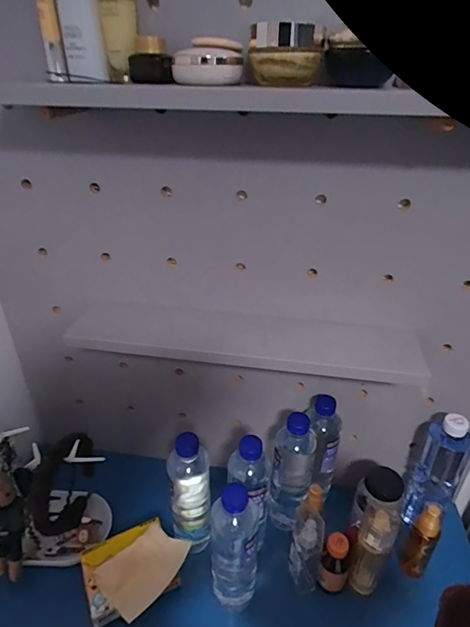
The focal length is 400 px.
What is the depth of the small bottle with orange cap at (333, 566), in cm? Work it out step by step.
Edge pixels: (338, 531), (330, 593)
Actual span ≈ 9.0 cm
Span in the image = √((338 − 330)² + (593 − 531)²) = 63 px
Distance from the camera = focal length × actual span / span in the image = 400 × 9.0 / 63 = 57.1 cm
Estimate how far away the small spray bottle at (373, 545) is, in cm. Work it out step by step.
Edge pixels: (385, 508), (357, 593)
Actual span ≈ 12.4 cm
Span in the image = √((385 − 357)² + (593 − 508)²) = 89 px
Distance from the camera = focal length × actual span / span in the image = 400 × 12.4 / 89 = 55.7 cm
